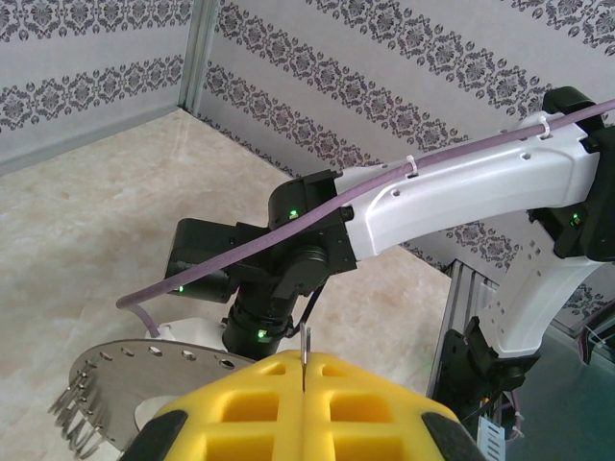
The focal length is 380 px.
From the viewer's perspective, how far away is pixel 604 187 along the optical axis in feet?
0.858

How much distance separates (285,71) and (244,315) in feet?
2.028

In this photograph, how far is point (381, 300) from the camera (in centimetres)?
66.2

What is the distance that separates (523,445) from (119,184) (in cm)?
75.0

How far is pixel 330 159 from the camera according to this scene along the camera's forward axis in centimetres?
85.2

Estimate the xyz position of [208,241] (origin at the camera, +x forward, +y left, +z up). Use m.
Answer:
(0.305, 0.075, -0.006)

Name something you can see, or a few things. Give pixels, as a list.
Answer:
- grey holed disc [144,370]

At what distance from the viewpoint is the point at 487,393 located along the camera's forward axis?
1.727 ft

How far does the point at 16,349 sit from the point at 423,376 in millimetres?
534

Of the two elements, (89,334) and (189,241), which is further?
(89,334)

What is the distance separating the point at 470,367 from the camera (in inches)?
20.97

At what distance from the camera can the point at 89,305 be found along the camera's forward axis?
1.542ft

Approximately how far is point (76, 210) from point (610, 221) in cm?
63.7

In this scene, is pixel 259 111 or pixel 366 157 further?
pixel 259 111

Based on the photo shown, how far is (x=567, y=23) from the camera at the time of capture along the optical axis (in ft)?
1.848

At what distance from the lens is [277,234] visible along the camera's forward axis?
0.268 m

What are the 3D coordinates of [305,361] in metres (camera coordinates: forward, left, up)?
(0.084, -0.001, -0.029)

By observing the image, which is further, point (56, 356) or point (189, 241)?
point (56, 356)
